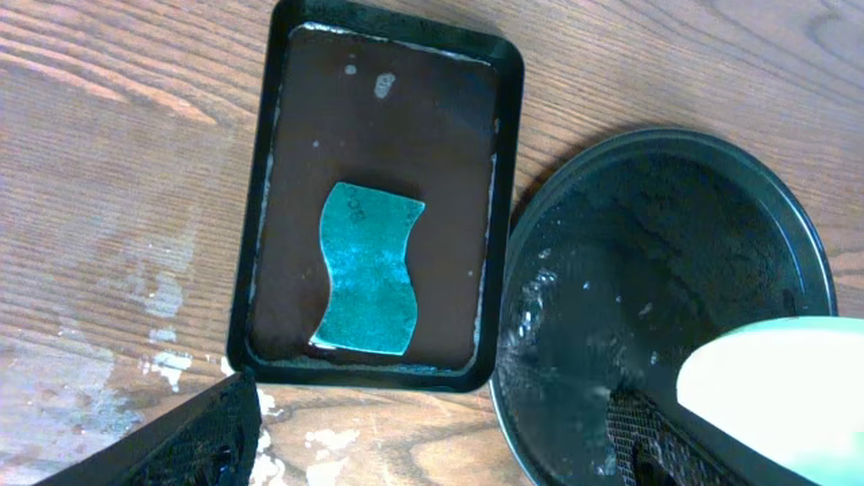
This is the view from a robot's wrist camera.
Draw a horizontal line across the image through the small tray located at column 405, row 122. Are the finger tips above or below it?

Below

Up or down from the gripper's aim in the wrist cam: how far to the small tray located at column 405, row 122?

Up 0.5 centimeters

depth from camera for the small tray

34.9 centimeters

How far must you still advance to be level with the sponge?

21.5 centimeters

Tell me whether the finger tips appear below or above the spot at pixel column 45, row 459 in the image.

Above

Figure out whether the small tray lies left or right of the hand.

Left

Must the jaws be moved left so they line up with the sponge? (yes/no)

Yes

